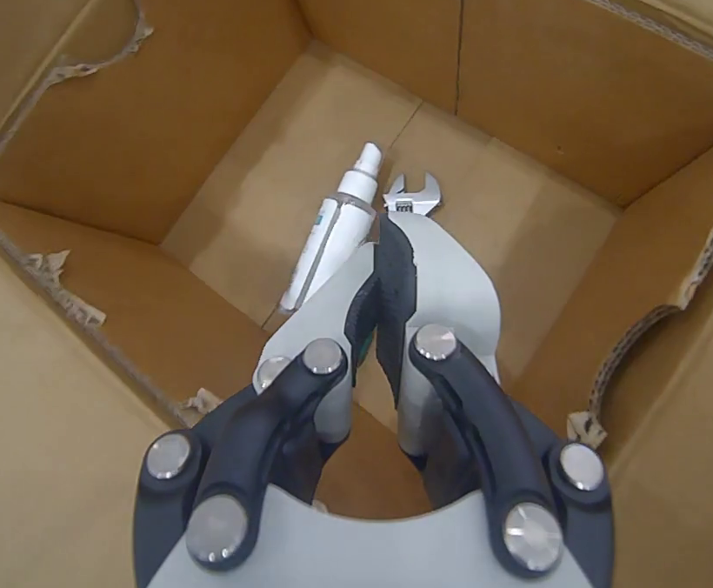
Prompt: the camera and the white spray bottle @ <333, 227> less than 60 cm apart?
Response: Yes.

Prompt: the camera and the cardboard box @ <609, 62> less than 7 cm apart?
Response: No.

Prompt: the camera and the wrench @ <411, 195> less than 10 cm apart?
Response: No.

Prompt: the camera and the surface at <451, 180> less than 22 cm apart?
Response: No.

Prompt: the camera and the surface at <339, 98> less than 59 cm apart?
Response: Yes.

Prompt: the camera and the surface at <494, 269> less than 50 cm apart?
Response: Yes.

